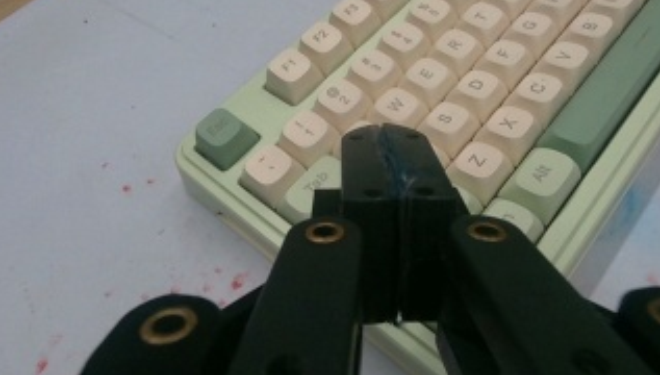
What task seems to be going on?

The gripper seems to be reaching for the keyboard, perhaps to press a key.

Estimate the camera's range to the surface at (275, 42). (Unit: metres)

about 0.256 m

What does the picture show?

A black gripper is over a green and cream keyboard on a pale surface with red specks.

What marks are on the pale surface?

It has scattered small red spots and smudges.

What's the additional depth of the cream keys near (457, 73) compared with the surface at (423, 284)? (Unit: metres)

about 0.085 m

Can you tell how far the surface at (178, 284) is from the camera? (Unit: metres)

about 0.181 m

